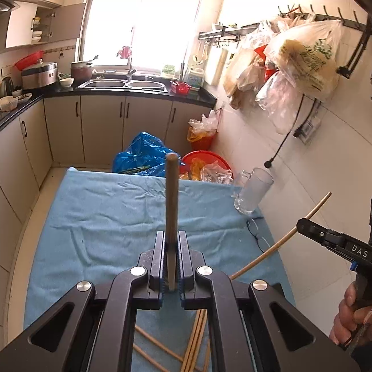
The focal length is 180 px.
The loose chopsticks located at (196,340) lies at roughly 10 in from the camera.
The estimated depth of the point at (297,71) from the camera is 15 in.
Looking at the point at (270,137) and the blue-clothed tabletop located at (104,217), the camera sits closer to the blue-clothed tabletop located at (104,217).
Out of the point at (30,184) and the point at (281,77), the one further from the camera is the point at (30,184).
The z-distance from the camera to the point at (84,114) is 46 in.
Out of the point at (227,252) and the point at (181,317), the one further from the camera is the point at (227,252).
